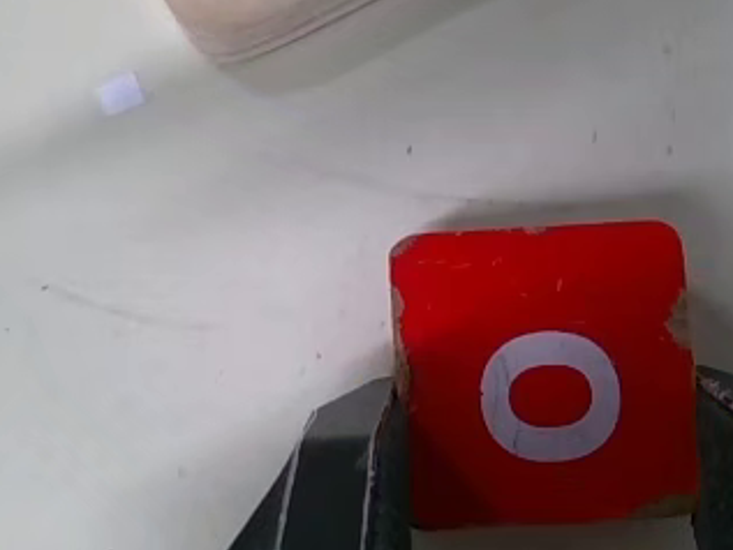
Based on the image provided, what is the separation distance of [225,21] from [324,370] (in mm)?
45

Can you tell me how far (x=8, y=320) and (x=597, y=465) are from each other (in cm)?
7.7

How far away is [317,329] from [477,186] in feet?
0.090

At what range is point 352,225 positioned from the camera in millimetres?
119

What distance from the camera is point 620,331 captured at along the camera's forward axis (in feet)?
0.296

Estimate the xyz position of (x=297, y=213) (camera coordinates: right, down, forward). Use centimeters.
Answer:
(-0.9, -0.8, 12.0)

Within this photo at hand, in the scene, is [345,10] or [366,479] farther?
[345,10]

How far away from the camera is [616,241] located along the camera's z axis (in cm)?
9.3

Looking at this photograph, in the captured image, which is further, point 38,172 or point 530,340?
point 38,172

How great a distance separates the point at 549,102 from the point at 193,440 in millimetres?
63

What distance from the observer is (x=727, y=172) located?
0.117 meters

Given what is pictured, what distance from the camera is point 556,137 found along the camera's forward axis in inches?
4.68

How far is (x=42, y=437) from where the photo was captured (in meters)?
0.117

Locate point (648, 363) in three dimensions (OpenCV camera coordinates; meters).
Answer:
(0.028, 0.009, 0.089)

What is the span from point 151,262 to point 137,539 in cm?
3.5

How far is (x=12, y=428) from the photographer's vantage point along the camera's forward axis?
11.8 cm

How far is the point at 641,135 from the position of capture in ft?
0.389

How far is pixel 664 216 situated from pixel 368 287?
3.9 cm

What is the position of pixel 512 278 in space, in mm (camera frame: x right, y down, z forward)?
(15, 0, 94)

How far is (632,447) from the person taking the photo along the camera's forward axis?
0.087 m
